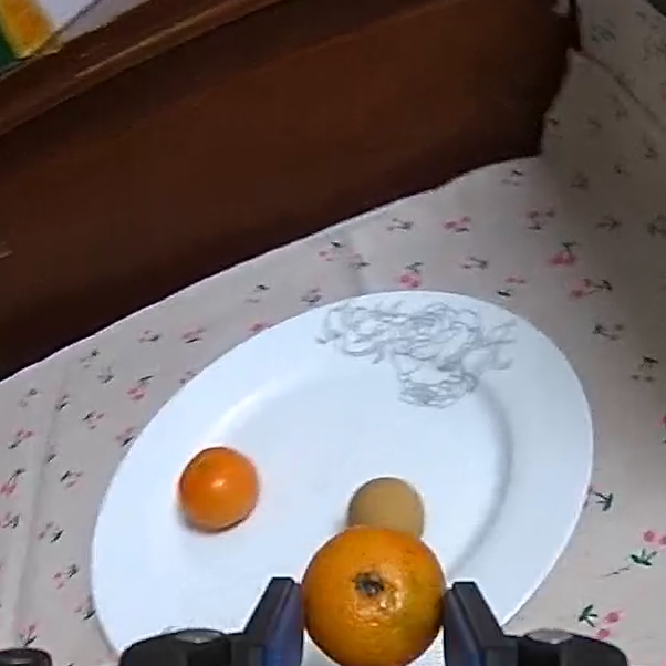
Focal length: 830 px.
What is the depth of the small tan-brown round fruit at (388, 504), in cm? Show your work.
True span ~ 2.5 cm
Edges: (351, 497), (424, 511)
Span in pixels = sqrt((424 - 351)**2 + (511 - 497)**2) = 74 px
Depth = focal length * true span / span in pixels = 830 * 2.5 / 74 = 28.0 cm
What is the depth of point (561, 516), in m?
0.261
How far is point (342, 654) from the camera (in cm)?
14.4
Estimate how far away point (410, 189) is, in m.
0.457
